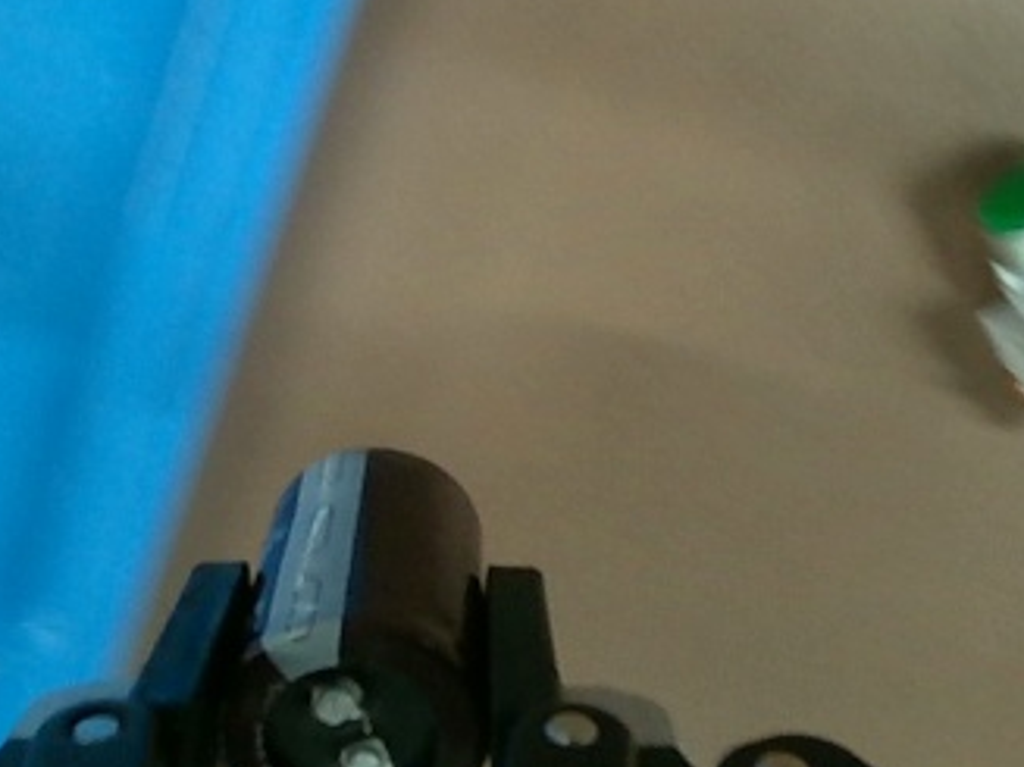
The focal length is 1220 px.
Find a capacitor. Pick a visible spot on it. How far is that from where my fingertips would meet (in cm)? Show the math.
Where the fingertips would meet: at (362, 682), depth ≈ 16.4 cm
Capacitor: at (364, 643), depth ≈ 13.2 cm
Ahead = object depth - fingertip depth = 13.2 - 16.4 = -3.2 cm
Right of the fingertips ≈ 0.2 cm
Down from the fingertips ≈ -1.6 cm
Straight-line distance = sqrt(ahead^2 + right^2 + down^2) = sqrt((-3.2)^2 + 0.2^2 + (-1.6)^2) = 3.6 cm
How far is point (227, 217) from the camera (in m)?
0.230
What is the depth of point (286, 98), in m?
0.220
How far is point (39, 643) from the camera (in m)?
0.271
